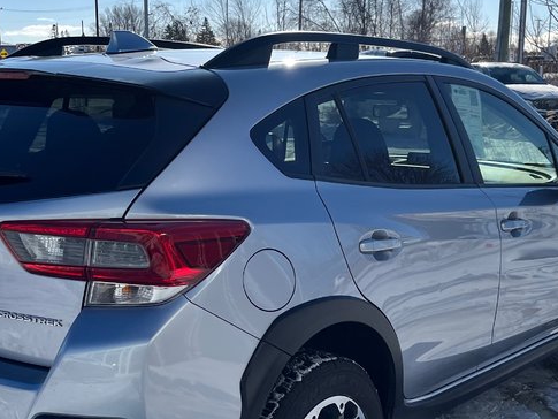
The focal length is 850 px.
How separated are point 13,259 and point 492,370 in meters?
2.22

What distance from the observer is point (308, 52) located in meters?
3.88

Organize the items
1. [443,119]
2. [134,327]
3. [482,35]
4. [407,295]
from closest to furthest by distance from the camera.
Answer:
[134,327], [407,295], [443,119], [482,35]

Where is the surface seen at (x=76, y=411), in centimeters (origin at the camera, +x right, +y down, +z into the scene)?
(-53, 53, 217)

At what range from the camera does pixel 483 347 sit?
3.59 meters

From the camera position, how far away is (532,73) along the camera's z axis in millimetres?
22206

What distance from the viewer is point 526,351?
3.94m

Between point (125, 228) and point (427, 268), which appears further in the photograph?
point (427, 268)

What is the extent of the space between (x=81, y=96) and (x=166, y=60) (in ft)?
1.48

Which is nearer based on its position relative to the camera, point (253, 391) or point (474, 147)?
point (253, 391)

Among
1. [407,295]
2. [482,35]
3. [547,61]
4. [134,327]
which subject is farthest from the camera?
[482,35]

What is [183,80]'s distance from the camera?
2628 mm

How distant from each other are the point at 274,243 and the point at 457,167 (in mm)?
1290

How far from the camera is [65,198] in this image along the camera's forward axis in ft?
7.50

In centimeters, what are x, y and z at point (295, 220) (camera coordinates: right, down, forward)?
(5, 3, 258)

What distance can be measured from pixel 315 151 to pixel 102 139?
74 cm

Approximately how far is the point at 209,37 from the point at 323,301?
166ft

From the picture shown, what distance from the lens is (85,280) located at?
2223mm

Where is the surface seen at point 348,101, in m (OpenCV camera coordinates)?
(0.25, -0.38, 3.09)

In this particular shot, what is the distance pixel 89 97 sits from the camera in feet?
8.50

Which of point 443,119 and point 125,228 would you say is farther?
point 443,119

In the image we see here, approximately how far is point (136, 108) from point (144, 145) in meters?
0.16

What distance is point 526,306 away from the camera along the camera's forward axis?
3849 mm
